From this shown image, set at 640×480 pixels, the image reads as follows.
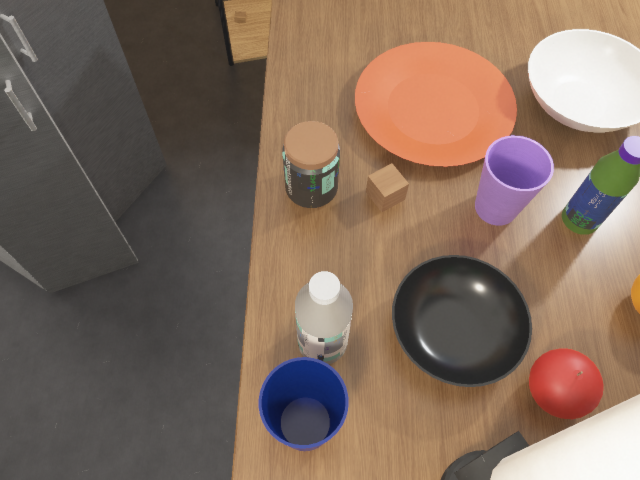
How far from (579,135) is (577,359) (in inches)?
14.94

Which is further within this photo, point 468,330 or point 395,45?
point 395,45

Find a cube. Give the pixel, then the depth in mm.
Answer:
[387,187], 768 mm

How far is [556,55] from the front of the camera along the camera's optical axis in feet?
2.94

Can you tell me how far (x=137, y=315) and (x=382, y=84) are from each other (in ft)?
3.41

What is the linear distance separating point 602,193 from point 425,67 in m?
0.35

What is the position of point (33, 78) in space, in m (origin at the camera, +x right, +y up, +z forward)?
(-0.605, 0.341, 1.229)

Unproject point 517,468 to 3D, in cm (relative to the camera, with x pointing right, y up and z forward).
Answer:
(14.5, -16.8, 42.9)

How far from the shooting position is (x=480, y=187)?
2.466 feet

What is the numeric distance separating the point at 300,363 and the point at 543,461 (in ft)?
0.90

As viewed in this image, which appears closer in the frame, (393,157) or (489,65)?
(393,157)

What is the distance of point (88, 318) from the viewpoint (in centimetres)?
160.7

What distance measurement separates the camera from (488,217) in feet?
2.54

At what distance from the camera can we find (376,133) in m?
0.84

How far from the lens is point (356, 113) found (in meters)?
0.88

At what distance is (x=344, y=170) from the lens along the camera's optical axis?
2.715 feet

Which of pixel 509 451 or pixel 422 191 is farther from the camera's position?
pixel 422 191

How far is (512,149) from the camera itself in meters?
0.74
